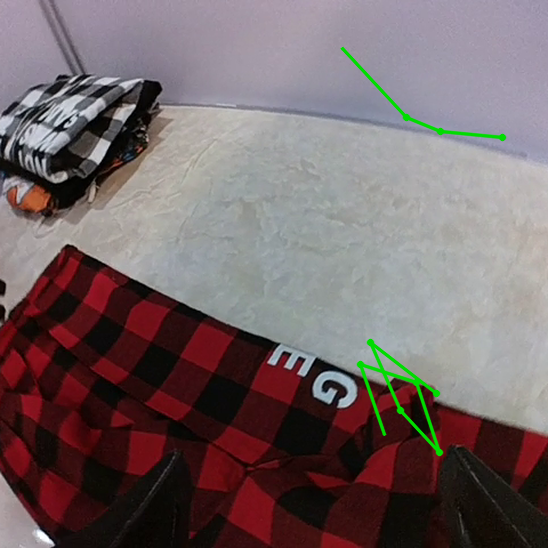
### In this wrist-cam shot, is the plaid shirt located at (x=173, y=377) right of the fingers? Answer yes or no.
no

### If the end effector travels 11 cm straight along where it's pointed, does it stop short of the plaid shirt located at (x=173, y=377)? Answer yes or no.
yes

